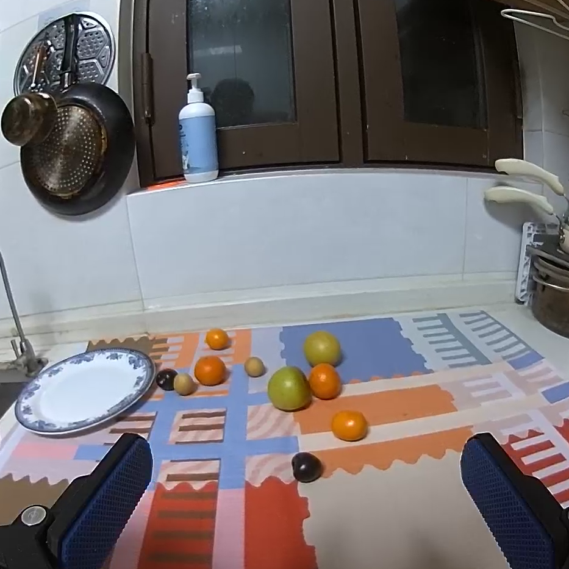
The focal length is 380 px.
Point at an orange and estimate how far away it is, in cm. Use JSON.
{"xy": [324, 381], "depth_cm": 41.9}
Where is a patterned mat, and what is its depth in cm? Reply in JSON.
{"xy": [381, 520], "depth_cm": 27.0}
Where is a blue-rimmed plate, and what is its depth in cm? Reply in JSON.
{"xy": [27, 413], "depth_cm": 38.5}
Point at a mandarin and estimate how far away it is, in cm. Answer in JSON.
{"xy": [349, 425], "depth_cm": 35.7}
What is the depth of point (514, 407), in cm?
38.4
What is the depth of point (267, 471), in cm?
32.9
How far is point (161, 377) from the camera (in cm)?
45.6
